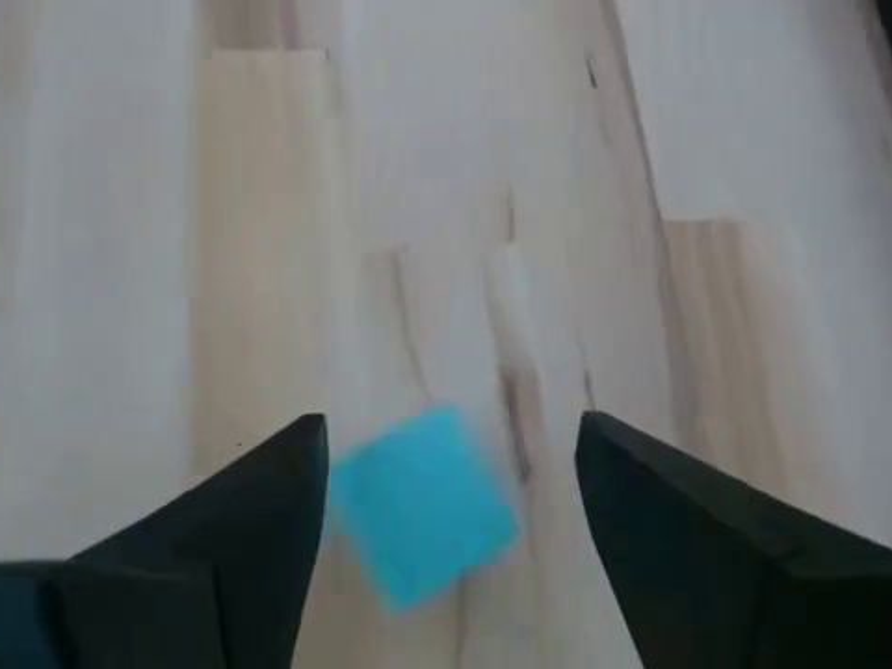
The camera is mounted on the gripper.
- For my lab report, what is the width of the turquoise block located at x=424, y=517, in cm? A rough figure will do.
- About 4cm.
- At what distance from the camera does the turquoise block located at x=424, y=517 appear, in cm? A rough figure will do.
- Looks like 14cm.
